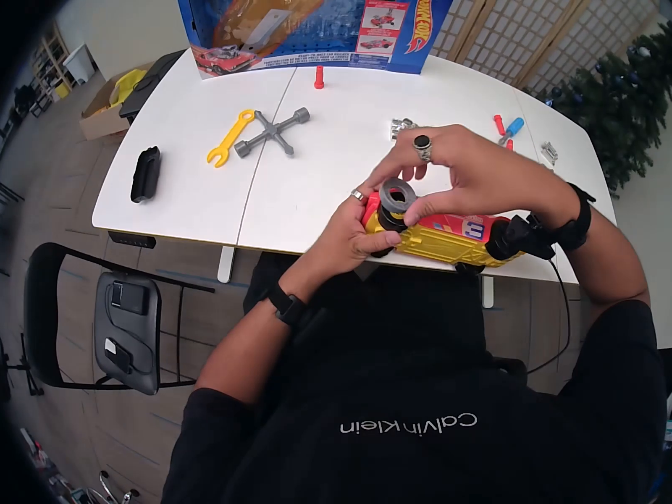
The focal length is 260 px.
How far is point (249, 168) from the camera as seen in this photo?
15.85 inches

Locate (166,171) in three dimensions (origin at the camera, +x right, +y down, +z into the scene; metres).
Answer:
(-0.325, -0.150, 0.395)

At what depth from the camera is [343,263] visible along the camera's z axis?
31.0cm

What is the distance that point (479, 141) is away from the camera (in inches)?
6.70

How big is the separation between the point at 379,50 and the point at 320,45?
154 mm

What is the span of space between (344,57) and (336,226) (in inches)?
16.62

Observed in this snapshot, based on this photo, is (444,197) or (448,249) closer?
(444,197)

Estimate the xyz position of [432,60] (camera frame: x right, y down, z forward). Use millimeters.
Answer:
(228, -497, 494)

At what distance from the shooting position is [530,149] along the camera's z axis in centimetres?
45.2

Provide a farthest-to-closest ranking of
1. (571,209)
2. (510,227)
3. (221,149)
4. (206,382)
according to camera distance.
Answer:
(221,149) → (206,382) → (510,227) → (571,209)

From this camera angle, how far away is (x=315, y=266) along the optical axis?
1.015 ft

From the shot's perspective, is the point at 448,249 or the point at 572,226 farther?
the point at 448,249

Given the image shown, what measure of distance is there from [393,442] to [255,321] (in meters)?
0.213

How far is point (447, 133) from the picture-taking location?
0.180m

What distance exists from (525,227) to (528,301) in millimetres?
1285

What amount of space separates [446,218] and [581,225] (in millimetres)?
155

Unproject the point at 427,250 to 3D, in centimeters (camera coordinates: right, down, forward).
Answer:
(12.1, -0.3, 32.8)

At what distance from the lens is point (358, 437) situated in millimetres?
177

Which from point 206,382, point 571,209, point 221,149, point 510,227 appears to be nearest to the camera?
point 571,209

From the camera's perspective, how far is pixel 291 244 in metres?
0.375

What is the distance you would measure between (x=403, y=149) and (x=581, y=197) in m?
0.184

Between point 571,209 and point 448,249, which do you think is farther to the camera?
point 448,249

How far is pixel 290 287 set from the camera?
31.5cm
